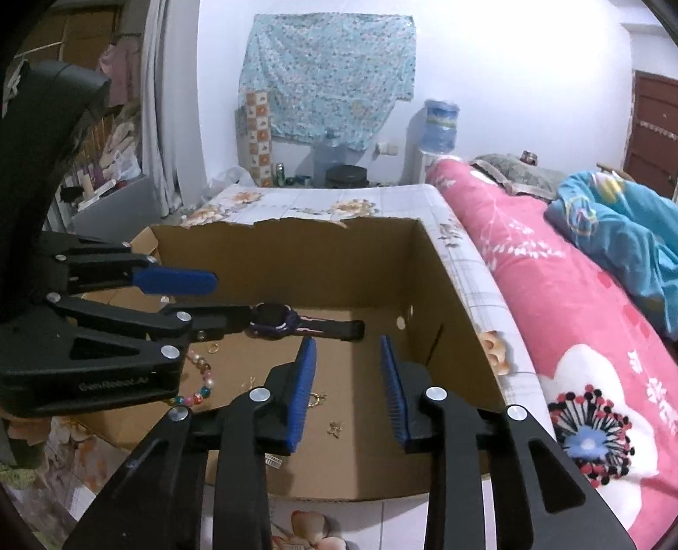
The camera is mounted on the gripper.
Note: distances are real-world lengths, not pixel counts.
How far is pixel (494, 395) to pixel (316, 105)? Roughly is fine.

2150 millimeters

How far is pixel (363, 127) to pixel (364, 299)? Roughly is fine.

1912 millimeters

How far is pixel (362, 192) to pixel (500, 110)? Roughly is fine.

1816 millimeters

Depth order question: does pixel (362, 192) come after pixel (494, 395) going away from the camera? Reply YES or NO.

YES

